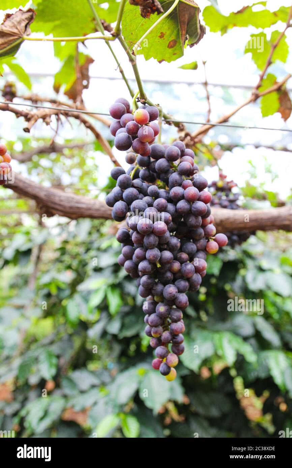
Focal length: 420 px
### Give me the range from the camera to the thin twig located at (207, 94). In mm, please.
555

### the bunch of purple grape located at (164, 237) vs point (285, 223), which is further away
point (285, 223)

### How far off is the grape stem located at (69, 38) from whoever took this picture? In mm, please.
348

